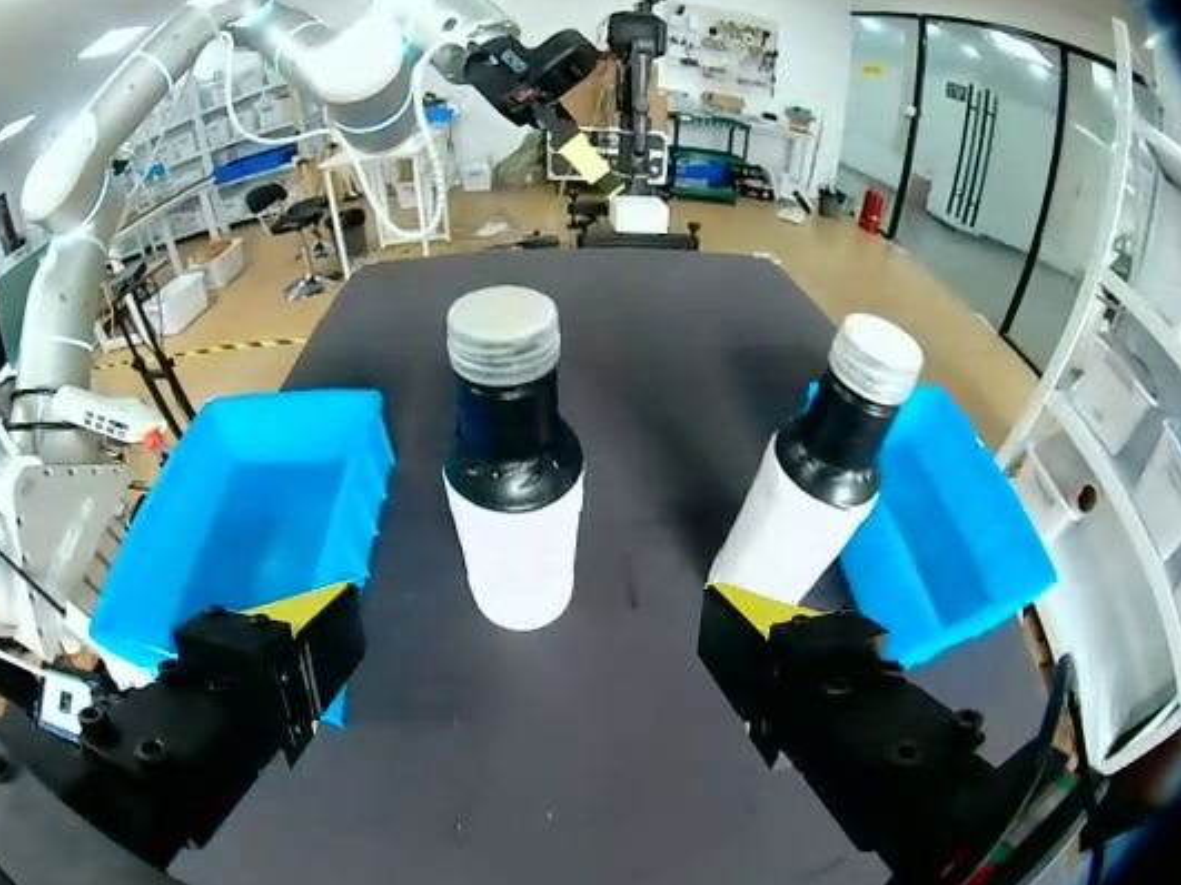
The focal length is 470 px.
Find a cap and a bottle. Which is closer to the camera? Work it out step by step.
Cap: at (501, 330), depth ≈ 15.0 cm
Bottle: at (817, 479), depth ≈ 18.3 cm
Depths: 15.0 < 18.3
Closer: cap
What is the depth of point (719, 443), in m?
0.389
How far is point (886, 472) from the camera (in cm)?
34.8
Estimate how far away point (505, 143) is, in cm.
350.8
